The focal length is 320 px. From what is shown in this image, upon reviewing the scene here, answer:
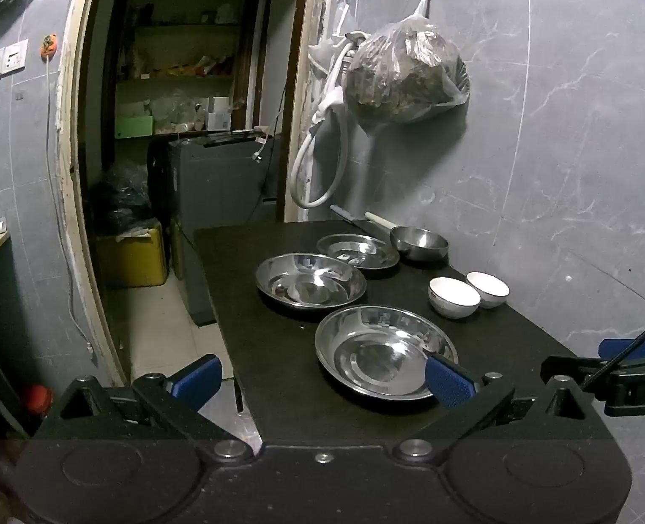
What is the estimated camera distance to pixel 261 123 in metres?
1.70

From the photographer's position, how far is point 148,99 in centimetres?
150.7

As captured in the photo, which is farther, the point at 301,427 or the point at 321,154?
the point at 321,154

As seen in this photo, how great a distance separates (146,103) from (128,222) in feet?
2.44

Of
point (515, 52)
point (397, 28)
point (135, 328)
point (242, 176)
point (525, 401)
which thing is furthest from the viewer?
point (135, 328)

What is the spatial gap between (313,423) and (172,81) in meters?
1.99

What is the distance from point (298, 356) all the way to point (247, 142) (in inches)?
41.07

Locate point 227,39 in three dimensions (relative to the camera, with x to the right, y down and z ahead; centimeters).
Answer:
(-58.6, -138.8, 154.0)

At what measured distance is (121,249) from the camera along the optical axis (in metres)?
1.50

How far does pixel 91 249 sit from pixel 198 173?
51.1 centimetres

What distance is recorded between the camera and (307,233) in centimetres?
72.3

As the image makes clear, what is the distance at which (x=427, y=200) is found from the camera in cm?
70.6

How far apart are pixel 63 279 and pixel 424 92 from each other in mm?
1073

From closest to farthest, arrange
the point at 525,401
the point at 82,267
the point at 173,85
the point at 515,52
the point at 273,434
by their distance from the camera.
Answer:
the point at 525,401 → the point at 273,434 → the point at 515,52 → the point at 82,267 → the point at 173,85

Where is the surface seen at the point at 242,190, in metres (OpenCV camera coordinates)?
(-0.331, -0.299, 1.263)

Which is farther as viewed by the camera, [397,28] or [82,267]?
[82,267]

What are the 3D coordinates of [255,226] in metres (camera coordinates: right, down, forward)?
(-0.155, -0.083, 0.723)

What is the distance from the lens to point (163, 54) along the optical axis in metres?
1.41

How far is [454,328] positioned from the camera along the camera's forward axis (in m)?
0.44

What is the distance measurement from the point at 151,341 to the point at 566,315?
154.9 centimetres

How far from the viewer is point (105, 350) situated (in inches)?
35.01

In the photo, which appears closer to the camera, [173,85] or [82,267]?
[82,267]

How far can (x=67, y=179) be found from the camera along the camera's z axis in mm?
639
